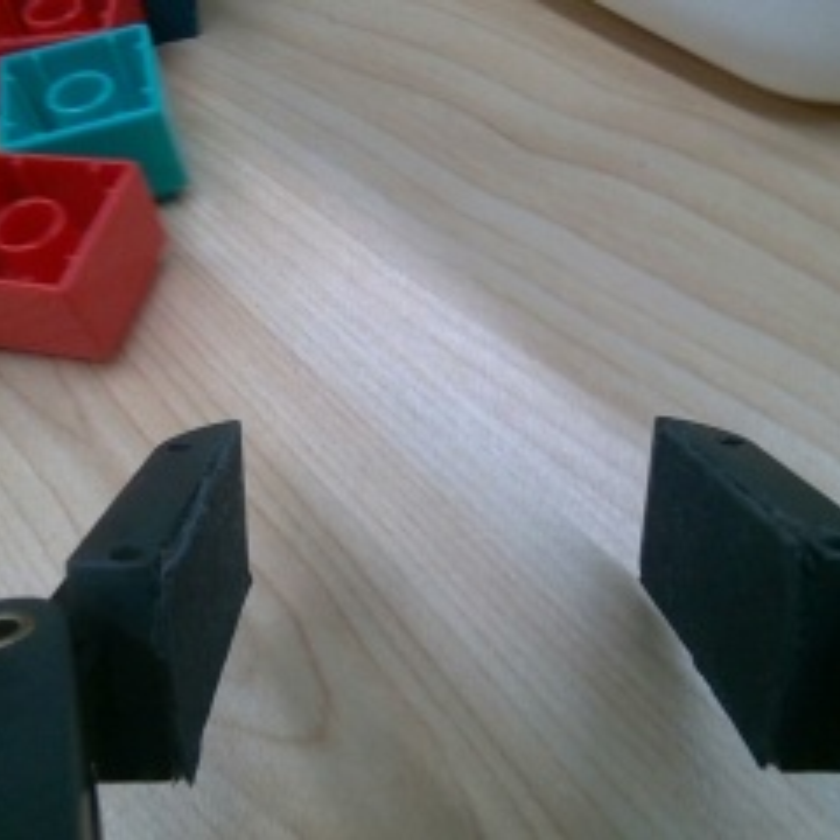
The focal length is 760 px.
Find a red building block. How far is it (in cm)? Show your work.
Pixel: (33, 267)
Opposite edges: (23, 347), (46, 159)
Apparent span = sqrt((46 - 23)^2 + (347 - 159)^2) = 189 px
Physical span: about 3.5 cm
Distance = focal length * physical span / apparent span = 760 * 3.5 / 189 = 14.1 cm
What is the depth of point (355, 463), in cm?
12.7
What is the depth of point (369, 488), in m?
0.124
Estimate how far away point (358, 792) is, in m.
0.101
